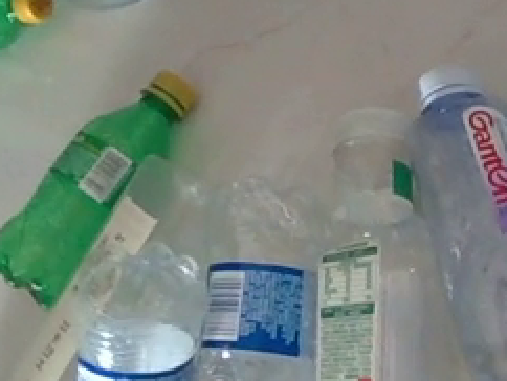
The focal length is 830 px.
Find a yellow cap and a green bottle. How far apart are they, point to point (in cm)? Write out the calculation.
Yellow cap: pixel (168, 86), depth ≈ 52.9 cm
Green bottle: pixel (42, 243), depth ≈ 47.7 cm
Gap across the image ≈ 11.3 cm
Depth gap = 52.9 - 47.7 = 5.2 cm
Total distance = √(gap across the image² + depth gap²) = √(11.3² + 5.2²) = 12.4 cm
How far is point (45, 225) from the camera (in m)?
0.481
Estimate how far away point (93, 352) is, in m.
0.385
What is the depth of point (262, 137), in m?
0.503
